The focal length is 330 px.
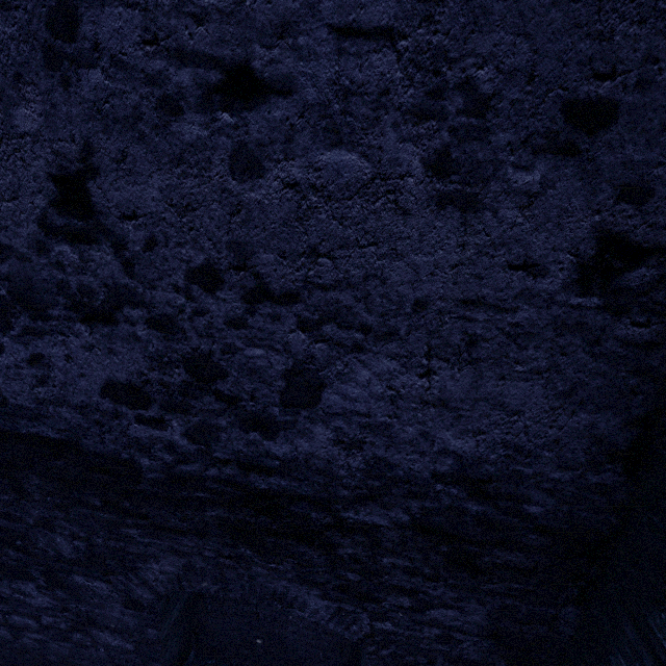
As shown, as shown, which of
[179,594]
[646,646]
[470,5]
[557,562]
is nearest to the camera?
[470,5]

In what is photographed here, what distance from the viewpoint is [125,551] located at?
2.17 m

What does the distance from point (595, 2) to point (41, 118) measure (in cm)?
231

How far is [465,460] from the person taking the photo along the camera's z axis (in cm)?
170

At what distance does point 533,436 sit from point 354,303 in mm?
1085

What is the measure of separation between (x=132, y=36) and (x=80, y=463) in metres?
2.24

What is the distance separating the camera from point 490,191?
1.37 meters

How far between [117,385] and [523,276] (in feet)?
6.99

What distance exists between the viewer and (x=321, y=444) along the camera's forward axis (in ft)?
5.84

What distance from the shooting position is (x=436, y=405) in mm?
1639

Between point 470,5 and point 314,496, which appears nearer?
point 470,5

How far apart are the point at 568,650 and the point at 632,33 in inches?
118

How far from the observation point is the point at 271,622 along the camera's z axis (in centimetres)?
272

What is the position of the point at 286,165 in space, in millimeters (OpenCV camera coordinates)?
(-200, -723, 1441)

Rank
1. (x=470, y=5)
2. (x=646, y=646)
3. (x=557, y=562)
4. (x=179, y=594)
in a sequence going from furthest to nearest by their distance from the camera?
(x=179, y=594), (x=557, y=562), (x=646, y=646), (x=470, y=5)

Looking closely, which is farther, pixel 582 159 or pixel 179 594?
pixel 179 594

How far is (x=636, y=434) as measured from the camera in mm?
1551

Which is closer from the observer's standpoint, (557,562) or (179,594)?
(557,562)

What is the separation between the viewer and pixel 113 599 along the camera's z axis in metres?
2.31

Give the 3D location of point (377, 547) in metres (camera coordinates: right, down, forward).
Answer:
(0.25, 1.23, 1.91)

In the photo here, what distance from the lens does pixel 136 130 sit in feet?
4.86

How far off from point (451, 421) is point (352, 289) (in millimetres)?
819

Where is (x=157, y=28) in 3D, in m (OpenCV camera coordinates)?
(-0.72, -1.26, 1.38)
